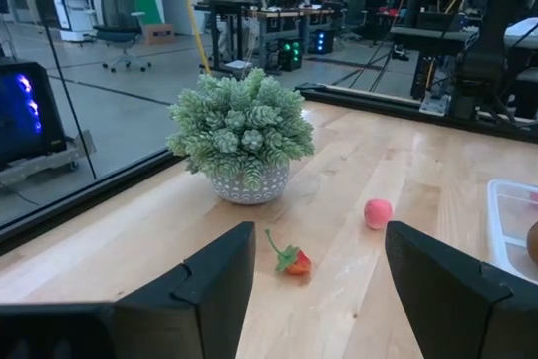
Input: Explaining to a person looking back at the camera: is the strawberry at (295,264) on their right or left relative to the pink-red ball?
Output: Right
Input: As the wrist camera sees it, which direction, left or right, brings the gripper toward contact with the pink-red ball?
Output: Right
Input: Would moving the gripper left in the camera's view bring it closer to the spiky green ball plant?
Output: Yes
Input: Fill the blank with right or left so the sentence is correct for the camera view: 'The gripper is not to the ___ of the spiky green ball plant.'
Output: Left
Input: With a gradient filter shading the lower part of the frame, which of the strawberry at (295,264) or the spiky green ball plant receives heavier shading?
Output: The strawberry
